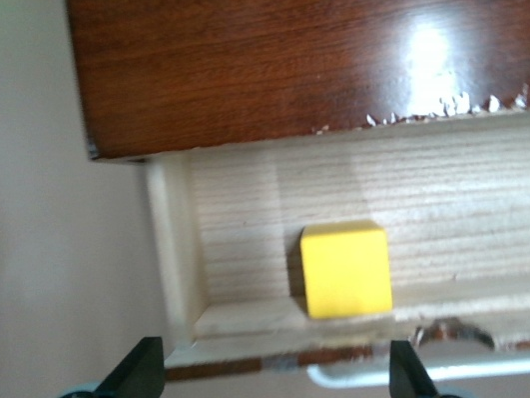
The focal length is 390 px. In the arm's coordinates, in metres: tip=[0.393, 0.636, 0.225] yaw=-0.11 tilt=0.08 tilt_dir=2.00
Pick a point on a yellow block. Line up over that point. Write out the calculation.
Yellow block: at (344, 254)
Where the gripper would land: (296, 284)
Gap right in the picture ≈ 0.032 m
Gap up in the picture ≈ 0.030 m
Picture right, in the arm's axes = (cos(yaw), sin(yaw)) = (cos(-0.11), sin(-0.11)) = (0.994, -0.110)
Picture up, in the arm's axes = (-sin(yaw), cos(yaw)) = (0.110, 0.994)
Move = gap right × picture right + gap up × picture up = 0.032 × (0.994, -0.110) + 0.030 × (0.110, 0.994) = (0.035, 0.026) m
New position = tip + move = (0.393, 0.636) + (0.035, 0.026) = (0.428, 0.662) m
Length of the move = √(0.035² + 0.026²) = 0.044 m
Lined up to begin with (within 0.02 m)? 0.044 ≥ 0.02, so no
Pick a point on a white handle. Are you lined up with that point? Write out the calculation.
White handle: at (364, 374)
Where the gripper would land: (296, 284)
Gap right in the picture ≈ 0.048 m
Gap up in the picture ≈ -0.058 m
Picture right, in the arm's axes = (cos(yaw), sin(yaw)) = (cos(-0.11), sin(-0.11)) = (0.994, -0.110)
Picture up, in the arm's axes = (-sin(yaw), cos(yaw)) = (0.110, 0.994)
Move = gap right × picture right + gap up × picture up = 0.048 × (0.994, -0.110) + (-0.058) × (0.110, 0.994) = (0.041, -0.063) m
New position = tip + move = (0.393, 0.636) + (0.041, -0.063) = (0.434, 0.573) m
Length of the move = √(0.041² + (-0.063)²) = 0.075 m
Lined up (within 0.02 m)? 0.075 ≥ 0.02, so no
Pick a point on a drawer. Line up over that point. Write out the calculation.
Drawer: at (497, 207)
Where the gripper would land: (296, 284)
Gap right in the picture ≈ 0.142 m
Gap up in the picture ≈ 0.054 m
Picture right, in the arm's axes = (cos(yaw), sin(yaw)) = (cos(-0.11), sin(-0.11)) = (0.994, -0.110)
Picture up, in the arm's axes = (-sin(yaw), cos(yaw)) = (0.110, 0.994)
Move = gap right × picture right + gap up × picture up = 0.142 × (0.994, -0.110) + 0.054 × (0.110, 0.994) = (0.147, 0.038) m
New position = tip + move = (0.393, 0.636) + (0.147, 0.038) = (0.540, 0.674) m
Length of the move = √(0.147² + 0.038²) = 0.152 m
Lined up to begin with (within 0.02 m)? 0.152 ≥ 0.02, so no
